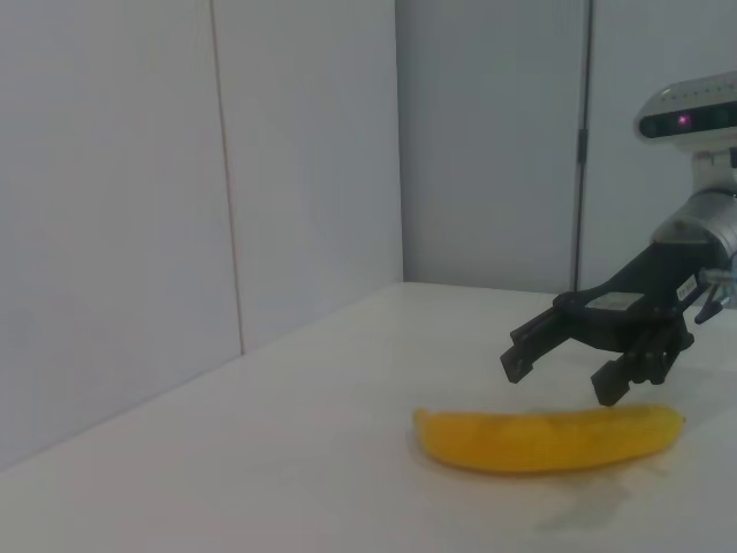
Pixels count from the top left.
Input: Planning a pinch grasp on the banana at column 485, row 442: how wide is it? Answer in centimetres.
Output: around 4.0 centimetres
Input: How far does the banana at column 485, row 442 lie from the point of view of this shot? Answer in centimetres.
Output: around 46.7 centimetres
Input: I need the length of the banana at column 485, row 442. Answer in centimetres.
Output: around 17.8 centimetres
